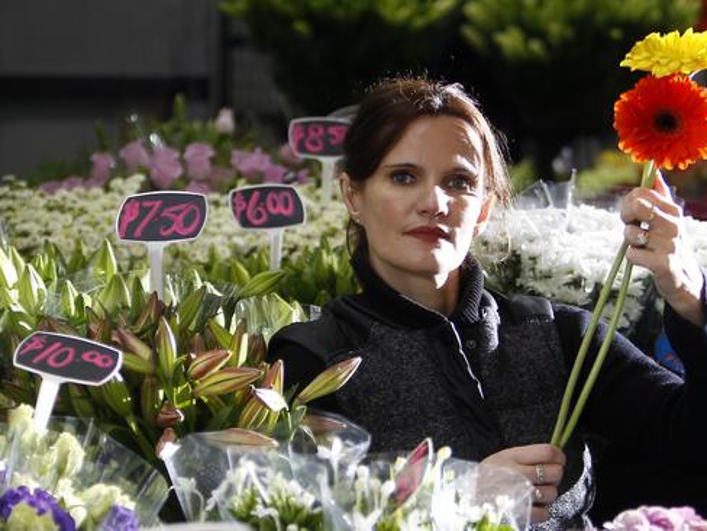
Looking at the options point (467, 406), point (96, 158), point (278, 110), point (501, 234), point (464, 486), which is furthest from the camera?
point (278, 110)

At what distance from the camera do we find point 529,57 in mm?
10046

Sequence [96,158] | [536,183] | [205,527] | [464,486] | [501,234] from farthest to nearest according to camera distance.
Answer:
[96,158]
[536,183]
[501,234]
[464,486]
[205,527]

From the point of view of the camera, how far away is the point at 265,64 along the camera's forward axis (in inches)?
486

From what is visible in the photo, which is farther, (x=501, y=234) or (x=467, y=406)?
(x=501, y=234)

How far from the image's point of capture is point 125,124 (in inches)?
281

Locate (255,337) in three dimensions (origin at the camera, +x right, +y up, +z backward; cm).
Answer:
(-14, -10, -364)

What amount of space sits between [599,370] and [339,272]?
131 centimetres

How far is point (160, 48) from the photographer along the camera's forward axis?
471 inches

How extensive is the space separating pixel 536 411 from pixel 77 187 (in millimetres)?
2626

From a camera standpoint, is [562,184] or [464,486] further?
[562,184]

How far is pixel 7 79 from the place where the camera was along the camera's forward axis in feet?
38.3

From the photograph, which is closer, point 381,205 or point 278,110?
point 381,205

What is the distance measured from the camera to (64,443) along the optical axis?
3.02 meters

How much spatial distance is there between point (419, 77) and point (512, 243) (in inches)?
30.2

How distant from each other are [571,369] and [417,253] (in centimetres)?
33

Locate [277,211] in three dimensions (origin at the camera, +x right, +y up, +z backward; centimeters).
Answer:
(-14, 10, -472)

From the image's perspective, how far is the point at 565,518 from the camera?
3757mm

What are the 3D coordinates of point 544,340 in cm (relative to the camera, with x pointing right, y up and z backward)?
(29, -11, -391)

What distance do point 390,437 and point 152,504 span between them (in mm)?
717

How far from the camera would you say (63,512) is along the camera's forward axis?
9.08ft

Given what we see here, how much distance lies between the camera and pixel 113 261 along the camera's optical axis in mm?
4473

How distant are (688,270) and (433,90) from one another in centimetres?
57
